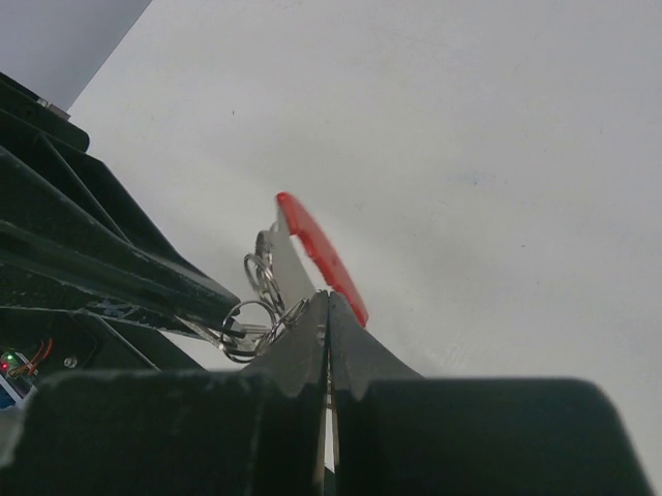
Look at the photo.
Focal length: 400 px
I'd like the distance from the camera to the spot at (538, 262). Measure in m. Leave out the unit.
0.354

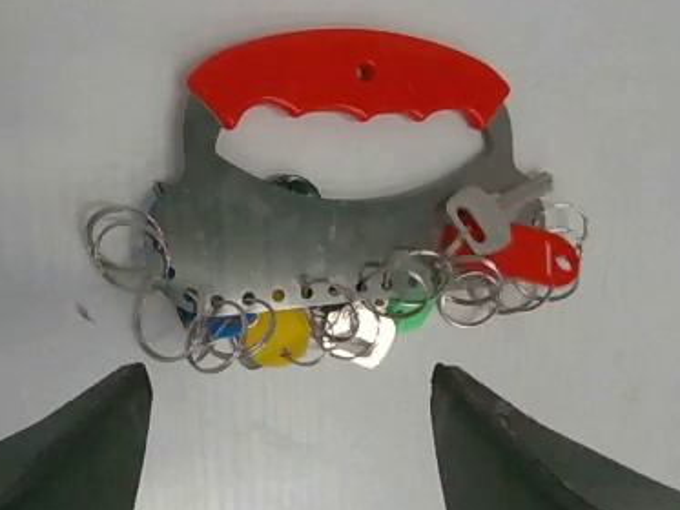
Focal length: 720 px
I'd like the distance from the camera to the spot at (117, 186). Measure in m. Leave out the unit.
0.205

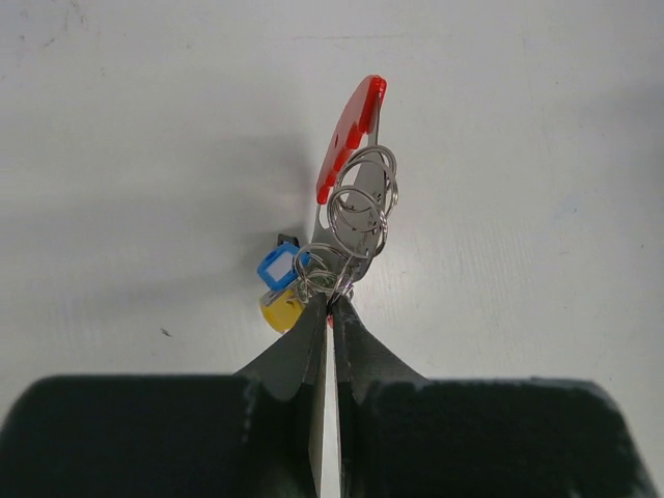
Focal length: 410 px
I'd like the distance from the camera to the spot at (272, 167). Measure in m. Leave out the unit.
0.251

